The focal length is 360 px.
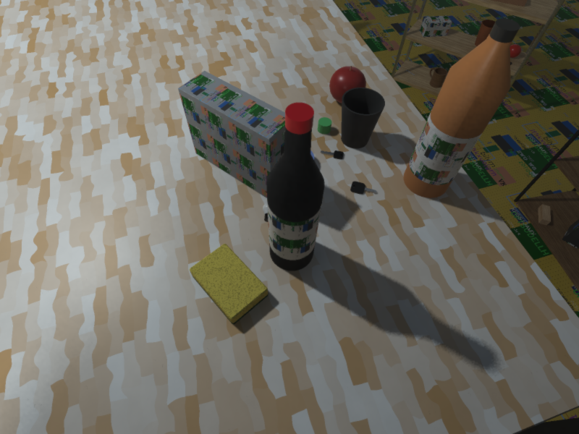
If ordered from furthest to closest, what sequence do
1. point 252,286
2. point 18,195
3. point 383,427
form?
point 18,195 → point 252,286 → point 383,427

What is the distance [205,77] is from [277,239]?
1.067ft

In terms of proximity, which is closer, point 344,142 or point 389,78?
point 344,142

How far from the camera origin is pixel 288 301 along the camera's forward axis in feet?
1.86

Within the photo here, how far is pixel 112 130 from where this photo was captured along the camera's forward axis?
0.77 metres

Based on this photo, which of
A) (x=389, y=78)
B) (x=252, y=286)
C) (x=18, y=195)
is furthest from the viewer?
(x=389, y=78)

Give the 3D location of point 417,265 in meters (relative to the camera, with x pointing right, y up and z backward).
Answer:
(0.218, -0.082, -0.609)

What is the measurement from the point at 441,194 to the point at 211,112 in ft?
1.49

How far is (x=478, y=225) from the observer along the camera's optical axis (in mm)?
657

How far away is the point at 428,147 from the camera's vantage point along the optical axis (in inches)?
23.96

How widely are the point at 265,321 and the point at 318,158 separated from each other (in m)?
0.35

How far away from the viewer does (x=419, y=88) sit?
2.07 m

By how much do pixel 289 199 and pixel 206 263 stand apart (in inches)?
8.34

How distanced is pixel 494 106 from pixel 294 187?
1.077 feet

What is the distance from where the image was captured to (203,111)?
61.1 centimetres

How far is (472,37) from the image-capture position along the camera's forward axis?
1.90 m

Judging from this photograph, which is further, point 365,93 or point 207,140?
point 365,93

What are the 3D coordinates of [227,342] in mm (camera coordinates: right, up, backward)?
(-92, -187, -530)

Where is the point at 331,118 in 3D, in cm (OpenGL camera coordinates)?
(9.5, 22.5, -81.2)

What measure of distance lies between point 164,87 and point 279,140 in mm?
445

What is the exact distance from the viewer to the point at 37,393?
1.597 ft

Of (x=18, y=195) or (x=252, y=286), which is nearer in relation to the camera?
(x=252, y=286)

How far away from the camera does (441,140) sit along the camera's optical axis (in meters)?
0.58
